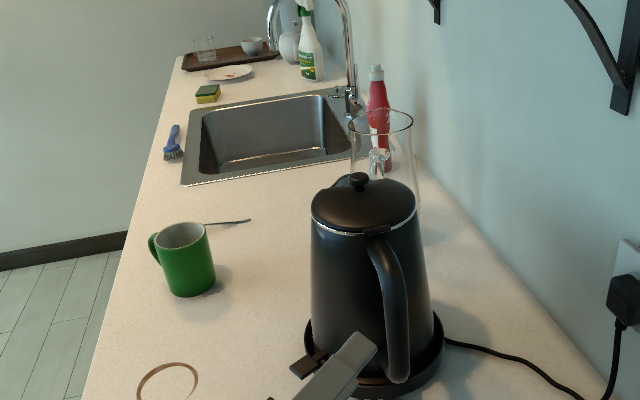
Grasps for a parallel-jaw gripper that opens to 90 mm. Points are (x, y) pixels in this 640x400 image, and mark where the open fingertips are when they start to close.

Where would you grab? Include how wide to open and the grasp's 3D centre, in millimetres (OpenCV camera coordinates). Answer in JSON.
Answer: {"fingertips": [[155, 259], [212, 242]], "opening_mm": 90, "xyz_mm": [-211, 79, 821]}

